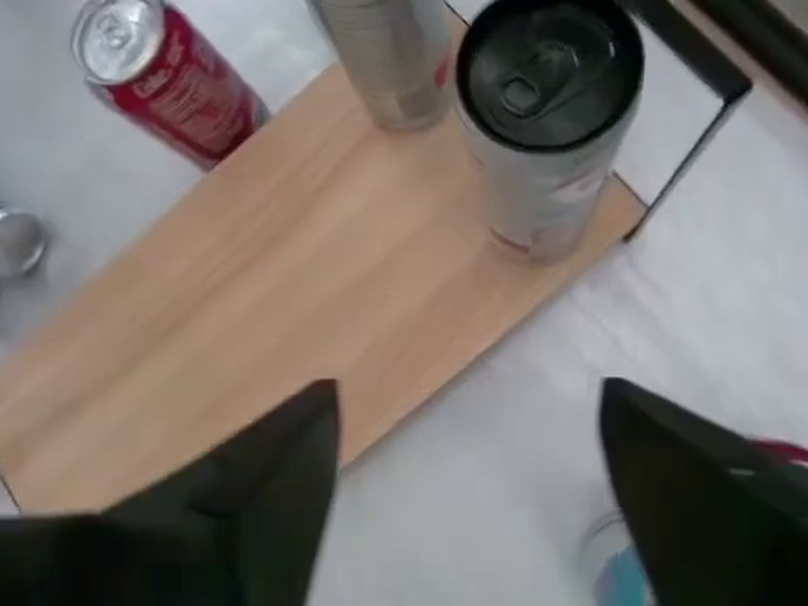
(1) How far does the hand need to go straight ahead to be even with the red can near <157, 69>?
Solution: 0.222 m.
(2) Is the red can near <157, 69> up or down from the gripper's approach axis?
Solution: Up.
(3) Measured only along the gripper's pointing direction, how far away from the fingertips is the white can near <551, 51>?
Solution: 0.096 m.
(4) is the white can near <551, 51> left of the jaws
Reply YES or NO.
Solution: NO.
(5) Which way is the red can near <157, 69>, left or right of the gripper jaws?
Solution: Left.
